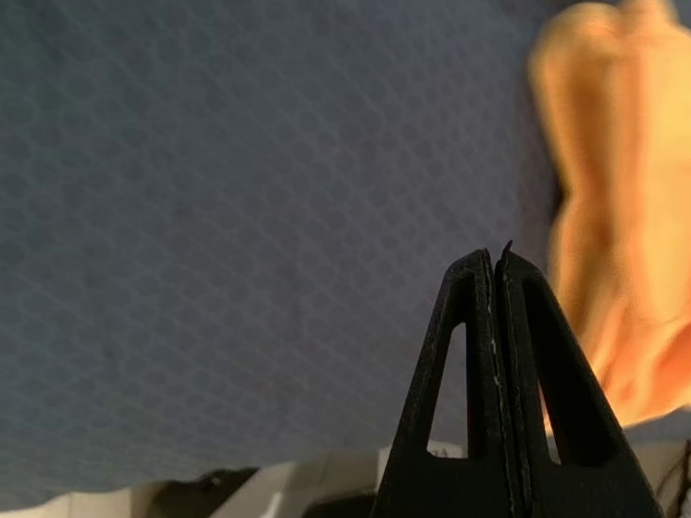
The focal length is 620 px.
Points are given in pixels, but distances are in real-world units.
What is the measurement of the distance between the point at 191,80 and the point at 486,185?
0.339ft

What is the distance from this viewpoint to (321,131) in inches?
7.35

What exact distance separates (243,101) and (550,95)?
0.113 m

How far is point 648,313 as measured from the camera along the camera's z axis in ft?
0.777

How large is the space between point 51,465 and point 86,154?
0.102 meters

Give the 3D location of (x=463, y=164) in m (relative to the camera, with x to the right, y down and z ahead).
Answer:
(0.042, -0.033, 0.212)

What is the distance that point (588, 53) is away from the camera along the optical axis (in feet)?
0.710

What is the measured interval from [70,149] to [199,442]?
0.340 feet

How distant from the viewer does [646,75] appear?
212mm

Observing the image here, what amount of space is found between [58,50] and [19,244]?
0.049 m

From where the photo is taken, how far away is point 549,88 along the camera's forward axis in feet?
0.725

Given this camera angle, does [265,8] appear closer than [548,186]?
Yes

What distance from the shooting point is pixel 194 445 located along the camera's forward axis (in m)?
0.215

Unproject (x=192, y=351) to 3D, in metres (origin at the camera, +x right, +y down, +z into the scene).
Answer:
(-0.045, 0.028, 0.193)

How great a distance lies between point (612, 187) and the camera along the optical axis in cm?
22.6

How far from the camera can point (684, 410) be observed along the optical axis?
1.057 feet

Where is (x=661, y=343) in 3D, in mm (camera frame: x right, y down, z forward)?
(138, 37, 250)

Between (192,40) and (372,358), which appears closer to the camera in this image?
(192,40)

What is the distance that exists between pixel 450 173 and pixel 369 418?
0.098m

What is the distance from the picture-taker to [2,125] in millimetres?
161
